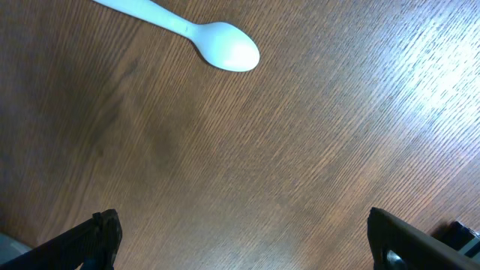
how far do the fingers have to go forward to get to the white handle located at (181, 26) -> About 14.1 cm, forward only.
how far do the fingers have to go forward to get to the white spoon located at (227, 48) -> About 12.9 cm, forward only.
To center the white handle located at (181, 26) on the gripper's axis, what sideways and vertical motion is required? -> It's 4.7 cm left and 6.9 cm up in the gripper's frame.
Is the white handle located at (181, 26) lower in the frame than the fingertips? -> No.
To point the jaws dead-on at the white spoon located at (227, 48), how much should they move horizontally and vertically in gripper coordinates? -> The sideways and vertical offset from the gripper's axis to the white spoon located at (227, 48) is 0.9 cm left and 5.3 cm up.
